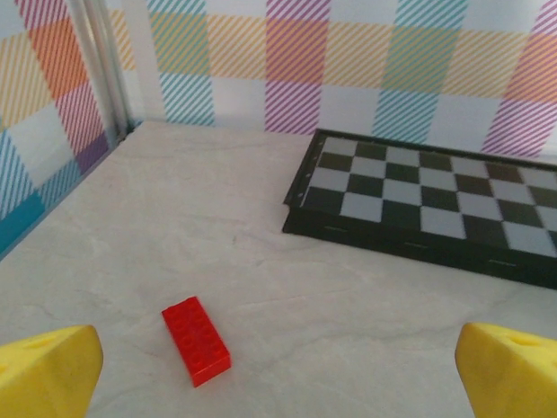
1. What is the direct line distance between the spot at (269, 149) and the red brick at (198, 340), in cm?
From the spot at (269, 149) to the red brick at (198, 340) it is 33.1 cm.
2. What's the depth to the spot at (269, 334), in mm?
Relative to the camera, the spot at (269, 334) sits at a depth of 294 mm.
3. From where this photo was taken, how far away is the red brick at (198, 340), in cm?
The camera sees the red brick at (198, 340) at a depth of 26.6 cm.
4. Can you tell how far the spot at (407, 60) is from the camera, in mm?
The depth of the spot at (407, 60) is 501 mm.
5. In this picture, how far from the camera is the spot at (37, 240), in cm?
The estimated depth of the spot at (37, 240) from the camera is 37.2 cm.
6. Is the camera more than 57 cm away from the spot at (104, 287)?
No
